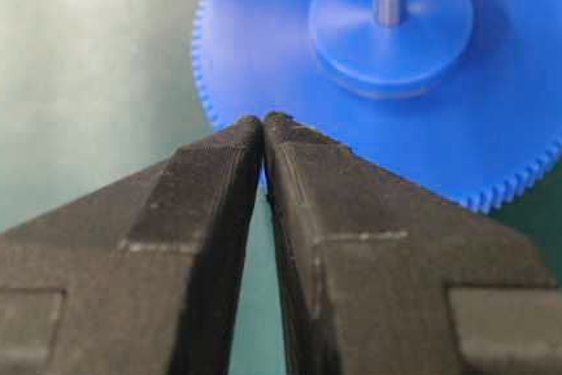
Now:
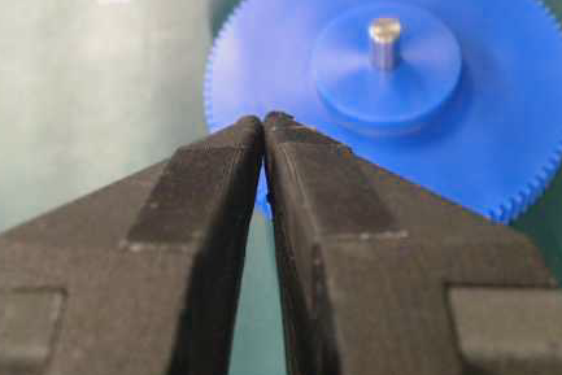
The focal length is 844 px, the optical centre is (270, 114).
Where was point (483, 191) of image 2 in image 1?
[495, 160]
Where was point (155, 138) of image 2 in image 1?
[140, 95]
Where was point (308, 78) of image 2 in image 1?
[305, 34]
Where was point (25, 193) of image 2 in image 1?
[2, 156]
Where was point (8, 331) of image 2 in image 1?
on the gripper
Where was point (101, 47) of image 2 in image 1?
out of view
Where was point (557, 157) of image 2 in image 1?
out of view
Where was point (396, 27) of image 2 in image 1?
out of view
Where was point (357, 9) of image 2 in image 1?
out of view
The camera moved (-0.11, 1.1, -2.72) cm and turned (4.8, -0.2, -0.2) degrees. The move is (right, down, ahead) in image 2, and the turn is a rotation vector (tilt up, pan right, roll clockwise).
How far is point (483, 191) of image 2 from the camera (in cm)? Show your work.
In image 1: (495, 160)
Lens distortion: small
With the camera's turn undone = (495, 160) rotated by (-4.8, 0.2, 0.2) degrees = (500, 232)
Disparity in y = 232 - 191 = 41 px
Pixels from centre = 232 - 114 = 118 px
Depth = (focal length · move down - pixels from centre · move ahead) / disparity = (844 · 1.1 - 118 · (-2.72)) / 41 = (928.4 - (-320.96)) / 41 = 1249.36 / 41 = 30.5 cm
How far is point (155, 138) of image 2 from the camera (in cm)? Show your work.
In image 1: (140, 95)
Lens distortion: small
With the camera's turn undone = (140, 95) rotated by (-4.8, 0.2, 0.2) degrees = (143, 165)
Disparity in y = 165 - 138 = 27 px
Pixels from centre = 165 - 114 = 51 px
Depth = (focal length · move down - pixels from centre · move ahead) / disparity = (844 · 1.1 - 51 · (-2.72)) / 27 = (928.4 - (-138.72)) / 27 = 1067.12 / 27 = 39.5 cm
